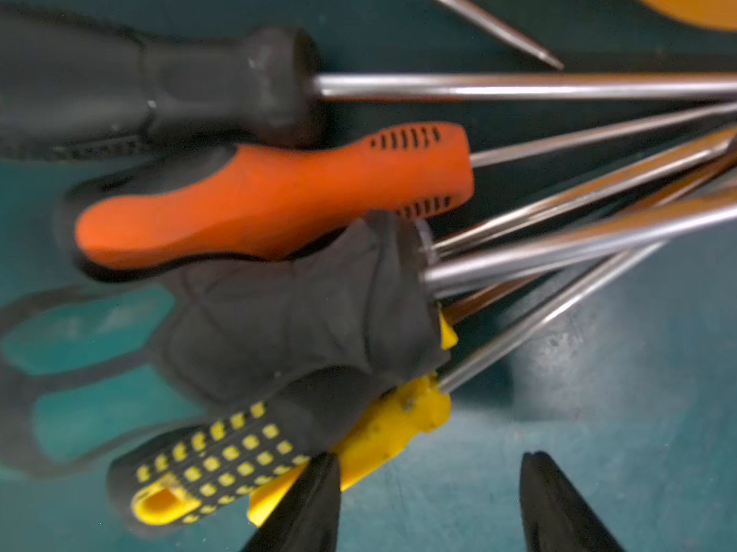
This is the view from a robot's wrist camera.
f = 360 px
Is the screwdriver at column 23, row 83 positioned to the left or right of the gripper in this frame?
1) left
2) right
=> 1
